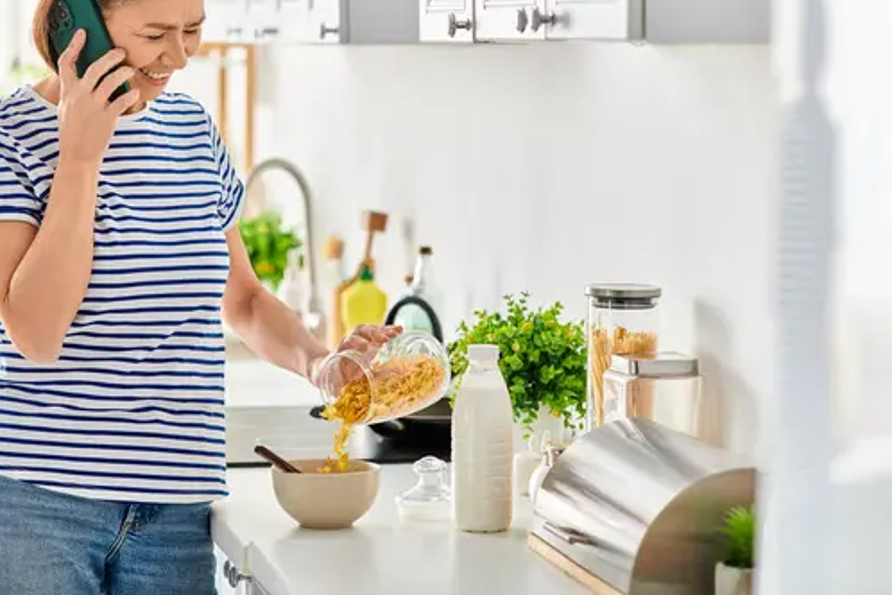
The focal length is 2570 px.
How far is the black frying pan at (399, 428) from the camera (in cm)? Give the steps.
Edge pixels: (310, 416), (452, 407)
Real size ≈ 21.6 cm
Apparent size = √((452 - 310)² + (416 - 407)²) = 142 px
Distance = focal length × real size / apparent size = 2570 × 21.6 / 142 = 390.9 cm
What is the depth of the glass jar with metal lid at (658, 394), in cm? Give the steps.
Edge pixels: (603, 394), (701, 394)
Real size ≈ 12.8 cm
Apparent size = 701 - 603 = 98 px
Distance = focal length × real size / apparent size = 2570 × 12.8 / 98 = 335.7 cm
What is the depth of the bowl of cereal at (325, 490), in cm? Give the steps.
Edge pixels: (272, 486), (379, 486)
Real size ≈ 13.6 cm
Apparent size = 379 - 272 = 107 px
Distance = focal length × real size / apparent size = 2570 × 13.6 / 107 = 326.7 cm
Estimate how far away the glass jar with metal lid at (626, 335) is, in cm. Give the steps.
Edge pixels: (596, 283), (596, 426)
Real size ≈ 19.0 cm
Apparent size = 426 - 283 = 143 px
Distance = focal length × real size / apparent size = 2570 × 19.0 / 143 = 341.5 cm
